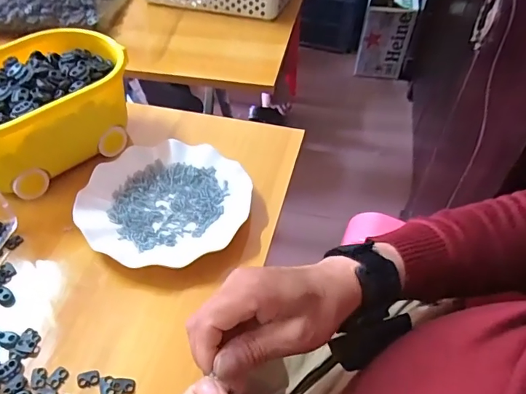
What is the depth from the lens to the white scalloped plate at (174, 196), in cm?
48.3
